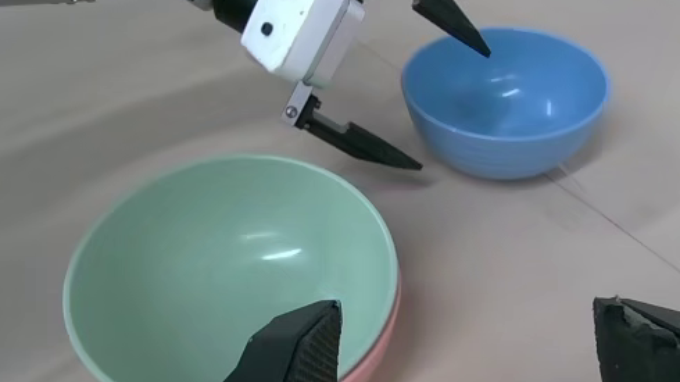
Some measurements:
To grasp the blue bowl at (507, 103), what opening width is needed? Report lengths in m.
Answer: I'd put it at 0.12 m.
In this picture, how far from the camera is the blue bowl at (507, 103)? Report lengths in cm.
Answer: Depth: 39 cm.
